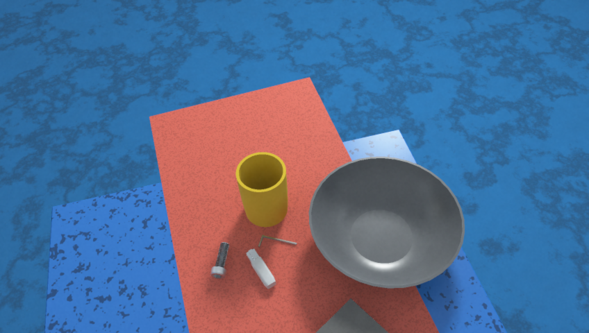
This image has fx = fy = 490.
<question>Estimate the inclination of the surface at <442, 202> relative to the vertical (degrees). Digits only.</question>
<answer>33</answer>
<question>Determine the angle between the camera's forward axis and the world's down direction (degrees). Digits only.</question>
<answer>38</answer>
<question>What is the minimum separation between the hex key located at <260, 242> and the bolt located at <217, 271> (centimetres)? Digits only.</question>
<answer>3.7</answer>
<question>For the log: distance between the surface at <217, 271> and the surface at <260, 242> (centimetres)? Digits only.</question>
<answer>7.0</answer>
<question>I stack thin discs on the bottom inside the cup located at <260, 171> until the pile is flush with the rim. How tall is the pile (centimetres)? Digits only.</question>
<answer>8.1</answer>
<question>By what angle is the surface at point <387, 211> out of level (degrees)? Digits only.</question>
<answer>4</answer>
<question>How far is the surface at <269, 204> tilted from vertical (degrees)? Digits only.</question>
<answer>1</answer>
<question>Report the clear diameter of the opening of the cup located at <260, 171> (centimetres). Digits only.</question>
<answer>5.5</answer>
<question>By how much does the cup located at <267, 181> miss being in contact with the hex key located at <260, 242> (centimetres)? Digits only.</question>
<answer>1.3</answer>
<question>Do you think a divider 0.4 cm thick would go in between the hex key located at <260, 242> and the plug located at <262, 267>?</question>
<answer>yep</answer>
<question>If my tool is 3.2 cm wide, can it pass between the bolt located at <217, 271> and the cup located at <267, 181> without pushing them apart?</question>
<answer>yep</answer>
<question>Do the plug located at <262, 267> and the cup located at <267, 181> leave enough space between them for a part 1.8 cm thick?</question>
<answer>yep</answer>
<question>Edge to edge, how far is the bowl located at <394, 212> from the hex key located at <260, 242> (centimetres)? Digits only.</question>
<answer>3.9</answer>
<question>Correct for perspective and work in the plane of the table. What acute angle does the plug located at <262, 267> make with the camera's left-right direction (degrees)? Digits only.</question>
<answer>58</answer>
